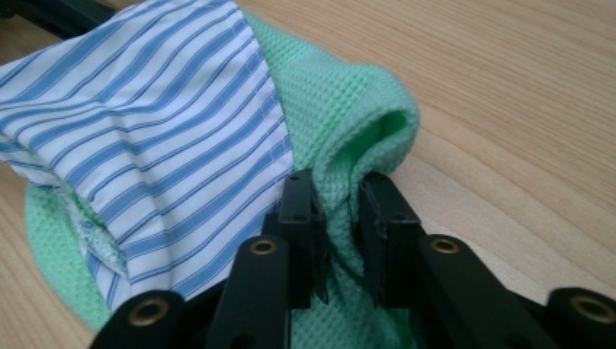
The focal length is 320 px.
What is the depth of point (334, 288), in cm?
8.4
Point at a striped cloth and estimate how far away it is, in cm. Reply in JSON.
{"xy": [144, 127], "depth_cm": 11.5}
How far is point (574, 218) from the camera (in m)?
0.111
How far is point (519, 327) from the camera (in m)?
0.046
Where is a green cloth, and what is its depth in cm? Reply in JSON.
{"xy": [349, 108], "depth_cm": 8.9}
